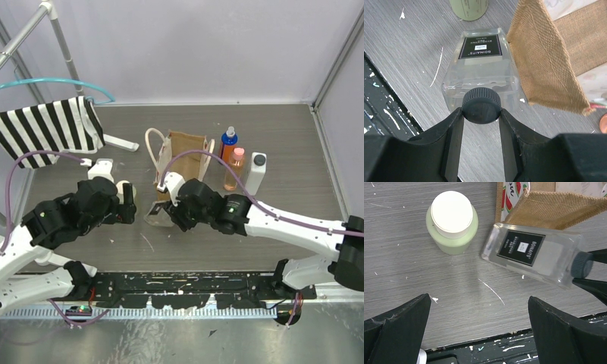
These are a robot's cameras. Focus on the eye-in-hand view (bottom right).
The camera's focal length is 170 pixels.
what is distance of the olive round bottle at (452, 221) to the camera

20 cm.

How long would a straight line from the point at (390, 344) to the point at (378, 199) be?

34 cm.

Say which is more distant from the camera: the point at (390, 344) or the point at (378, 199).

The point at (378, 199).

The point at (462, 186) — depth?

35 cm.

What is the distance between the camera and the point at (489, 221)?

36 cm.

For this image, determine the depth of the point at (408, 282).

34 cm.

From the camera, how far is the point at (530, 197)?

23 cm.

